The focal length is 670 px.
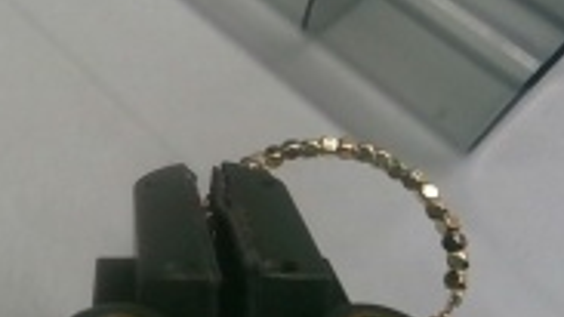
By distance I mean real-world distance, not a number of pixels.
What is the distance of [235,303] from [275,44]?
6.06 inches

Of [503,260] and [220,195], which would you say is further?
[503,260]

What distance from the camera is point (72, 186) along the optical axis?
189mm

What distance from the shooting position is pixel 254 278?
0.252ft

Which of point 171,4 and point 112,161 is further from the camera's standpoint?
point 171,4

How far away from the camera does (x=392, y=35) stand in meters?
0.229

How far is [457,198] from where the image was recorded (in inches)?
8.19

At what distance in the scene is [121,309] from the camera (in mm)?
73

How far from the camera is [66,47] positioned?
0.212 meters

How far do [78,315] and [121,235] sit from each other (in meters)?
0.116

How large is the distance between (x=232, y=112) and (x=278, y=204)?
0.118 m

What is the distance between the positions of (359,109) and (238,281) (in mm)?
143

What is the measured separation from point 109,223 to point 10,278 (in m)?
0.032

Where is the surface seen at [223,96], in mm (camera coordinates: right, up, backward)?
(-19, 19, -212)

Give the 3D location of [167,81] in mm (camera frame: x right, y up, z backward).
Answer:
(-37, 24, -211)

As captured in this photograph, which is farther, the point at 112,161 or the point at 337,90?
the point at 337,90

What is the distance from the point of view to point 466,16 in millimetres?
240

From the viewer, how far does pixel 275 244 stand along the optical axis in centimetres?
8.4

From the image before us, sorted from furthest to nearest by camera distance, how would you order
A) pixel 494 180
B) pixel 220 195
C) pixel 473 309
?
1. pixel 494 180
2. pixel 473 309
3. pixel 220 195

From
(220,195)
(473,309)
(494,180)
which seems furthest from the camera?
(494,180)

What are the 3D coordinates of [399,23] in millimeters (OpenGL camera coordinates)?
(36, 44, -232)

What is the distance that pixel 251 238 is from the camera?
0.084m

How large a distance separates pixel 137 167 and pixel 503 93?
0.384 ft
